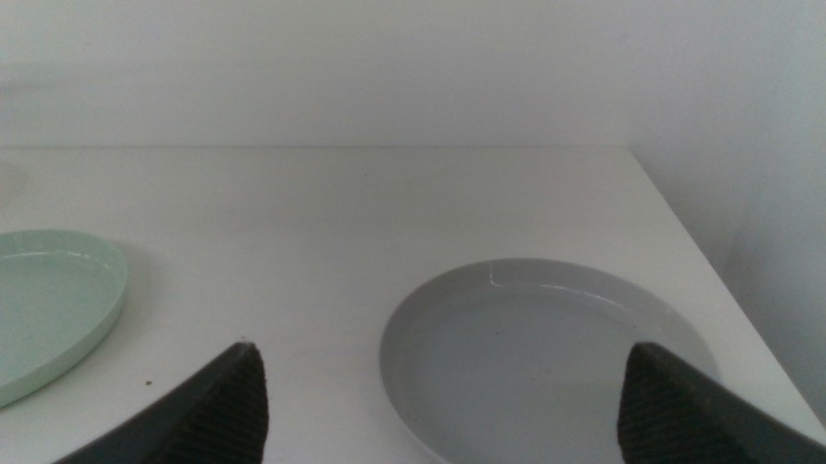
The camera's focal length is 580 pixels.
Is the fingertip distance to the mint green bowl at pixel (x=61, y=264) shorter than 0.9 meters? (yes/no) yes
